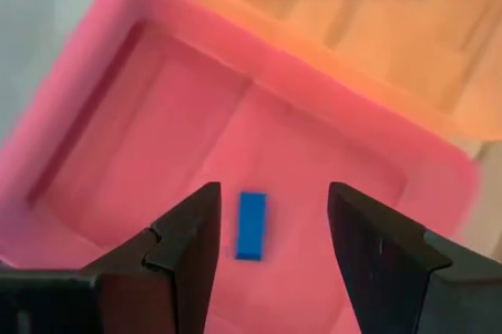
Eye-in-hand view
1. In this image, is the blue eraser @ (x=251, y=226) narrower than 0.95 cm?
no
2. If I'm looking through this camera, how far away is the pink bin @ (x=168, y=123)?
approx. 27.5 cm
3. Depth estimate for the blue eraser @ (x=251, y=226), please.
approx. 25.9 cm
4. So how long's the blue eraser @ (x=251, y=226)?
approx. 4.8 cm
